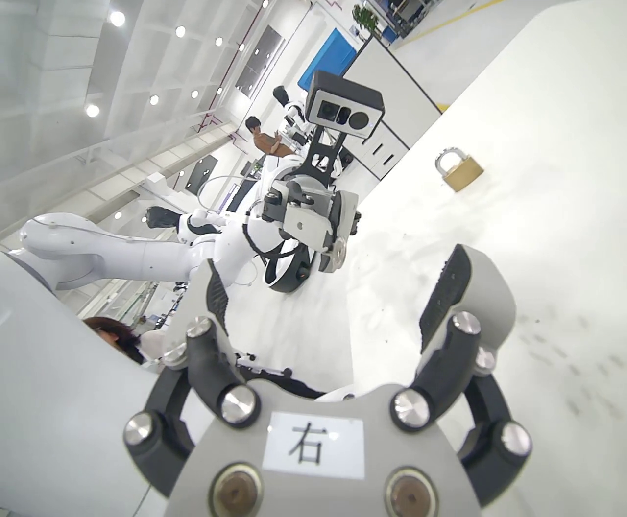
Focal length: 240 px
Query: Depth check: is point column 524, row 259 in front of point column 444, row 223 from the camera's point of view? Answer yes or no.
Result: yes
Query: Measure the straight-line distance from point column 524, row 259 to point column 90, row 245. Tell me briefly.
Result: About 61.2 cm.
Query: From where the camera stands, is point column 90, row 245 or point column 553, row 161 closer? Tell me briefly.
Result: Point column 553, row 161, by the look of it.
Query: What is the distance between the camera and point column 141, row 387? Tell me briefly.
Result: The depth is 32.4 cm.
